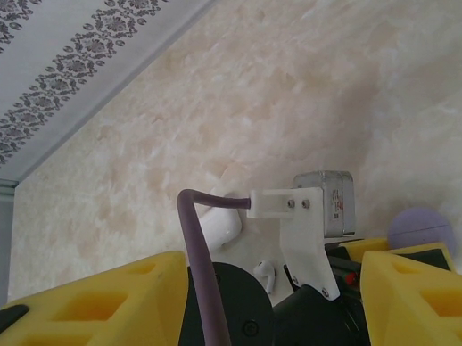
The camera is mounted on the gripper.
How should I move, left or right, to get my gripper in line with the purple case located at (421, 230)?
right

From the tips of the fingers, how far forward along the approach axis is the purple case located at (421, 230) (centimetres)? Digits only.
14.4

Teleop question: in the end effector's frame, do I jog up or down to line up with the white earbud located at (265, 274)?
down

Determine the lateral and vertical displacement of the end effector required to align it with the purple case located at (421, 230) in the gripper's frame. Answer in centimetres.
11.6 to the right / 11.2 down

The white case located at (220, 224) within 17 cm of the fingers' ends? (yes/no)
No.

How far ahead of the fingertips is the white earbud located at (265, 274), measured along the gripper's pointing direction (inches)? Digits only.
7.6

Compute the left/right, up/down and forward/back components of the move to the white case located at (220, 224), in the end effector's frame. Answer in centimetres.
5.8 to the left / 19.0 down / 24.5 forward

